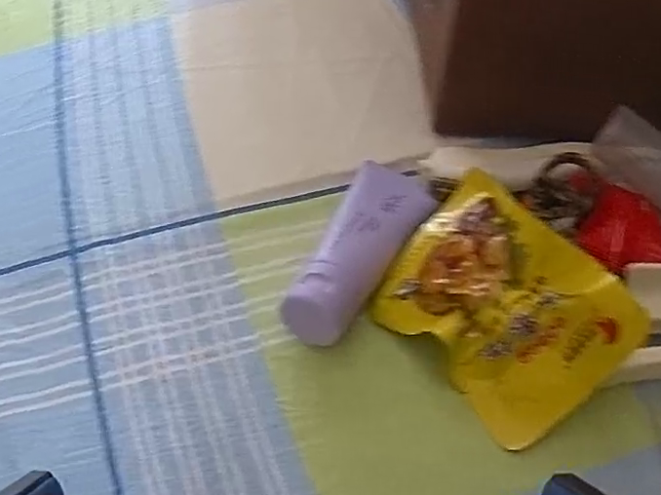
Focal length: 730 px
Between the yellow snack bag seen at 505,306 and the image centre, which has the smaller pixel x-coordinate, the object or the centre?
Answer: The centre
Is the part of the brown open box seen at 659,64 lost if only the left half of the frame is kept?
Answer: Yes
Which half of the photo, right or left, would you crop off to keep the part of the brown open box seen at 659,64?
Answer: Left
